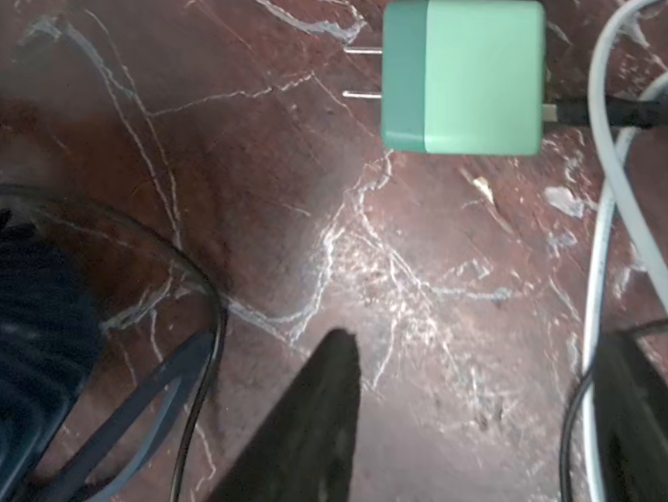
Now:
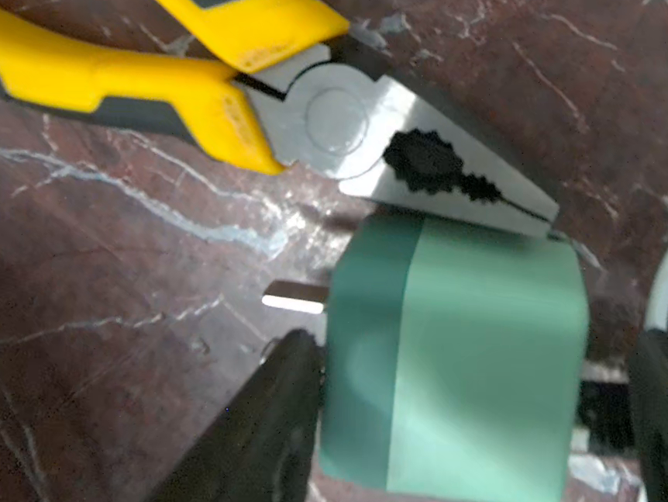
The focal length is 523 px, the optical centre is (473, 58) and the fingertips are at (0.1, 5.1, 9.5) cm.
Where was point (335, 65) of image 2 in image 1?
out of view
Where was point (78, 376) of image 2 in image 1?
[211, 135]
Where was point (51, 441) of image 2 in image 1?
[187, 185]
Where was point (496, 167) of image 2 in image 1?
out of view
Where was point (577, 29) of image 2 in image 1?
out of view
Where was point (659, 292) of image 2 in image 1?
[603, 38]
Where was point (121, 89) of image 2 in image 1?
out of view
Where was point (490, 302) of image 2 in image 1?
[484, 12]
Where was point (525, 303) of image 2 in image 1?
[506, 14]
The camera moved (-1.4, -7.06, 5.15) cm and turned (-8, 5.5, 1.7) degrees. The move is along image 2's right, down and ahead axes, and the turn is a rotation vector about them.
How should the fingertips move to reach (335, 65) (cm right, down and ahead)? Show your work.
In image 1: out of view, so can't triangulate
Estimated depth ~ 9.6 cm
Right of the camera = (x - centre x) * depth / focal length = (335 - 473) * 9.6 / 523 = -2.5 cm
Down from the camera = (y - centre y) * depth / focal length = (65 - 58) * 9.6 / 523 = 0.1 cm
Offset = (right, down, depth) - fingertips = (-2.5, 0.1, 9.6) - (0.1, 5.1, 9.5) = (-2.6, -5.0, 0.1) cm
Would closing now pinch that exact spot? no
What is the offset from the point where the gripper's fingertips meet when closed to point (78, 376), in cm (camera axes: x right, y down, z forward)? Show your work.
In image 1: (211, 135)
Lens distortion: small
Corrected for the turn = (211, 135) rotated by (8, -5.5, -1.7) degrees = (150, 72)
Shift in y = 72 - 376 = -304 px
Pixels from centre = 72 - 58 = 14 px
Depth = (focal length * move down - pixels from centre * move ahead) / shift = (523 * (-7.06) - 14 * 5.15) / (-304) = (-3692.38 - 72.1) / (-304) = -3764.48 / (-304) = 12.4 cm
Right of the camera ~ -9.4 cm
Down from the camera ~ 7.1 cm
Offset = (right, down, depth) - fingertips = (-9.4, 7.1, 12.4) - (0.1, 5.1, 9.5) = (-9.5, 2.0, 2.9) cm
Would closing now pinch that exact spot? no
